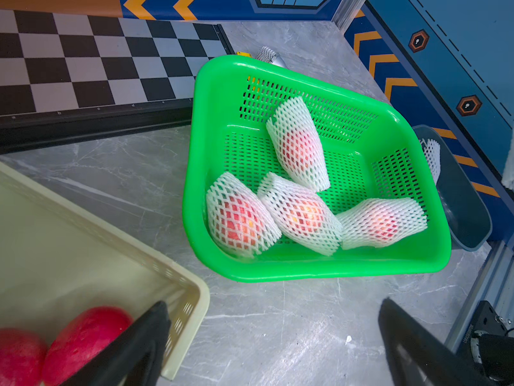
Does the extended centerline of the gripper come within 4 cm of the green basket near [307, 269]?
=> no
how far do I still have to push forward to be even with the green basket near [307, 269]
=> roughly 9.5 cm
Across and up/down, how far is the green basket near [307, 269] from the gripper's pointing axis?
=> right 3.1 cm, down 7.4 cm
